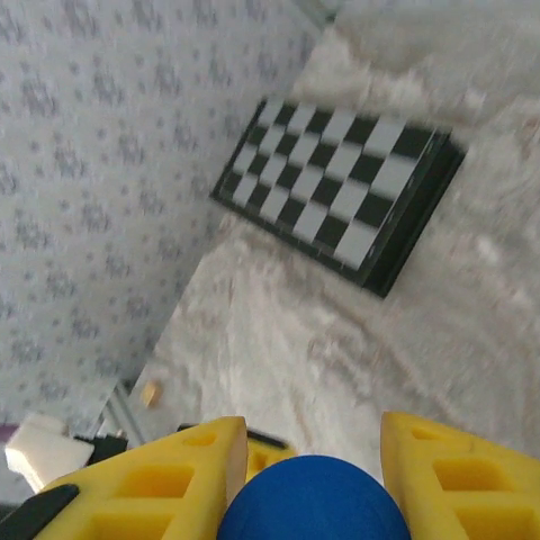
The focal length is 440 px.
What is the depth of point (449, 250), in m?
0.432
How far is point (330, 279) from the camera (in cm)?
52.3
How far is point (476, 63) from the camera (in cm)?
48.4
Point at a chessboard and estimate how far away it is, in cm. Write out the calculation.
Pixel: (345, 185)
Opposite edges: (296, 247), (369, 116)
Size in pixels = √((369 − 296)² + (247 − 116)²) = 150 px
Physical size ≈ 17.5 cm
Distance from the camera = focal length × physical size / size in pixels = 440 × 17.5 / 150 = 51.3 cm
